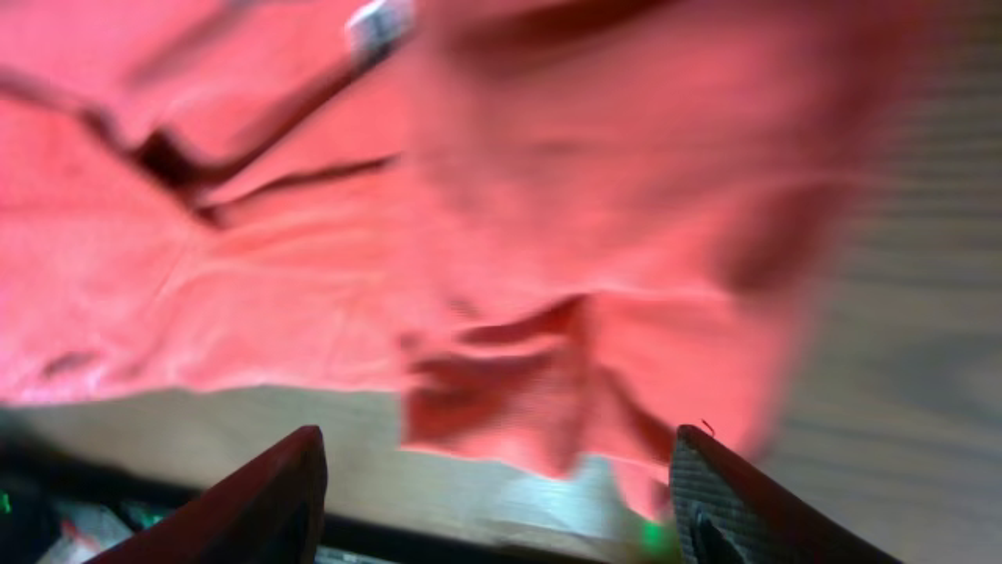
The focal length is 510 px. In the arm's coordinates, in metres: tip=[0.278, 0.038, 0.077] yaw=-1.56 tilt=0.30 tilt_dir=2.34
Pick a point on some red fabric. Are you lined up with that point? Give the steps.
Red fabric: pixel (540, 276)
Where the gripper would land: (559, 225)
Error right in the picture: about -0.005 m
Error up in the picture: about -0.020 m
Picture right, in the arm's axes = (cos(yaw), sin(yaw)) = (cos(-1.56), sin(-1.56)) = (0.011, -1.000)
Picture up, in the arm's axes = (-sin(yaw), cos(yaw)) = (1.000, 0.011)
Move = error right * picture right + error up * picture up = -0.005 * (0.011, -1.000) + (-0.020) * (1.000, 0.011) = (-0.020, 0.005) m
Target = tip + move = (0.278, 0.038) + (-0.020, 0.005) = (0.258, 0.043) m
Distance to move = sqrt((-0.020)^2 + 0.005^2) = 0.021 m
Lined up (within 0.02 m)? 0.021 >= 0.02, so no
